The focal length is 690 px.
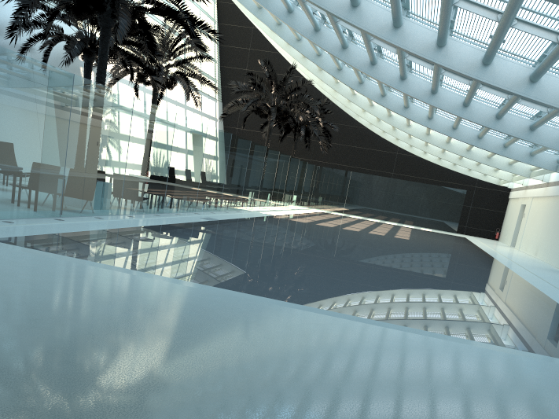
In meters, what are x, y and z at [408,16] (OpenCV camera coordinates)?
(2.54, -3.74, 14.98)

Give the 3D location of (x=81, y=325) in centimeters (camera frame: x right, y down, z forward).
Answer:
(-160, 92, 539)

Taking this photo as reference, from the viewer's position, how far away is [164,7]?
17.4 m

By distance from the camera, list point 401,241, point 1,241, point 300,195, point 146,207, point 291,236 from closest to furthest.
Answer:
1. point 1,241
2. point 146,207
3. point 291,236
4. point 401,241
5. point 300,195

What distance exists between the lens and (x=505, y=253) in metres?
29.5

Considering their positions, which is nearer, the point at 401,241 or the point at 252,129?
the point at 401,241

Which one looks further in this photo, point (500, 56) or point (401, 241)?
point (401, 241)

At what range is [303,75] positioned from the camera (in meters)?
46.0

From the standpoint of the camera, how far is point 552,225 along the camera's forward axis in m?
28.6

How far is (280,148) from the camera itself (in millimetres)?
46870

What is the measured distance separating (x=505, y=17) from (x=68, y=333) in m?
8.63

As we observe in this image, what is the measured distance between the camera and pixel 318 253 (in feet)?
51.4

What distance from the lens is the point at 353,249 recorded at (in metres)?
18.5

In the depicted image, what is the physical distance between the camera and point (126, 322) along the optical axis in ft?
18.9

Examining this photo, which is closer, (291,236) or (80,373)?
(80,373)

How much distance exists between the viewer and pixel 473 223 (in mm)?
44522

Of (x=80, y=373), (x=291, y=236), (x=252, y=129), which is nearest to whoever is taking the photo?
(x=80, y=373)

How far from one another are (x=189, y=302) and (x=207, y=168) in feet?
50.1

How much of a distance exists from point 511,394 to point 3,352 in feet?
13.2

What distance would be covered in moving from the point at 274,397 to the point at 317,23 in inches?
688

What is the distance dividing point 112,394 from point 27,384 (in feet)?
1.62

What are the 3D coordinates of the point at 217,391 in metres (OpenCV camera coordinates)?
(-0.40, 1.17, 4.34)

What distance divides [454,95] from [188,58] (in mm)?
11964
